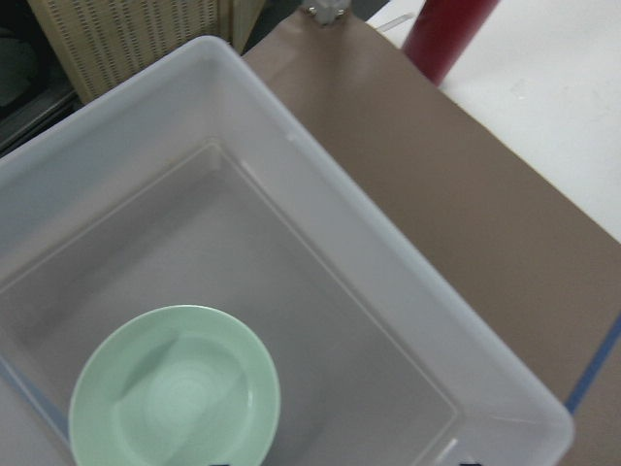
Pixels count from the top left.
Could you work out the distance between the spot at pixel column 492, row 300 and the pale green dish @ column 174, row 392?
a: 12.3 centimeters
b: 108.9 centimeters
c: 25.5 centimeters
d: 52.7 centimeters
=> c
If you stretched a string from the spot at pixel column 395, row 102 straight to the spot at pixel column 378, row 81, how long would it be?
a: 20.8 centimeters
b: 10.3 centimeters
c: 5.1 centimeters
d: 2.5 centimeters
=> d
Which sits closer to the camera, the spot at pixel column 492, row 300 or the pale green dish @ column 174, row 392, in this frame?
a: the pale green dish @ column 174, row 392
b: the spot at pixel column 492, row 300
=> a
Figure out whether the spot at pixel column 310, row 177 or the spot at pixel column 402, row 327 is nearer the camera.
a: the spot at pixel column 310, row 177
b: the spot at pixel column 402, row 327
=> a
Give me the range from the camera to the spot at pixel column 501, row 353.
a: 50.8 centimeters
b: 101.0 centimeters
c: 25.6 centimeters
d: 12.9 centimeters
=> c
